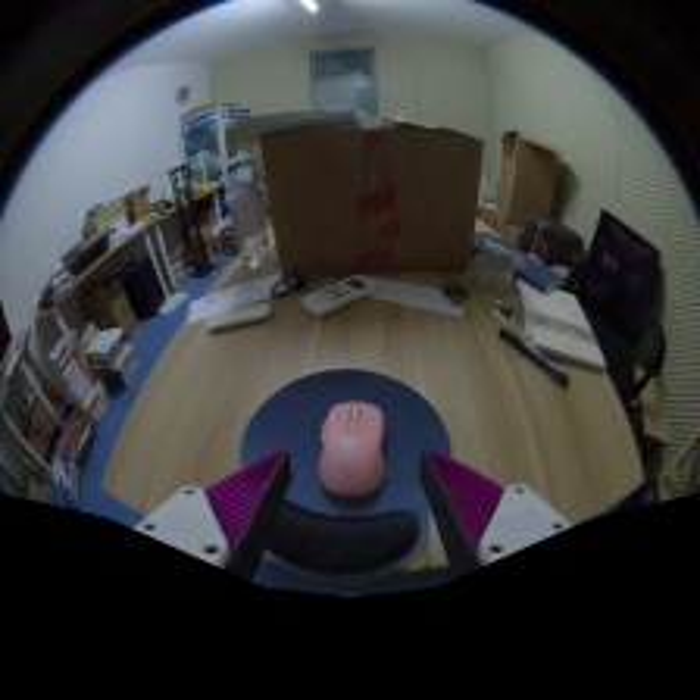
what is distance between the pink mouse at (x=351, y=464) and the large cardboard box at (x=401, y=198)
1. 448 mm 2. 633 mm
1
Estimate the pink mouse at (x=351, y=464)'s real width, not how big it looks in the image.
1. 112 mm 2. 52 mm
2
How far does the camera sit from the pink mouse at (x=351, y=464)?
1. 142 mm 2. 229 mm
2
